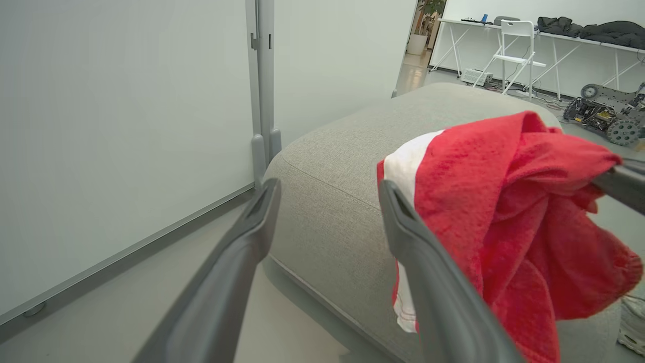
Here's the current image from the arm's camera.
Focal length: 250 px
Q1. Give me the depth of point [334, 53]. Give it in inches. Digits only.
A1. 33.1

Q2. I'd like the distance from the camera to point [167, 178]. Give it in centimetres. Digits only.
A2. 54.5

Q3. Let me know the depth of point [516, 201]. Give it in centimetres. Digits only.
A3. 13.8

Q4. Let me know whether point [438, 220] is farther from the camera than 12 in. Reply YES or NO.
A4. NO

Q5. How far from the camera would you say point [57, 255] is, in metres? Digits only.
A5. 0.421

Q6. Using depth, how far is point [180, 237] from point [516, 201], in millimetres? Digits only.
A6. 737

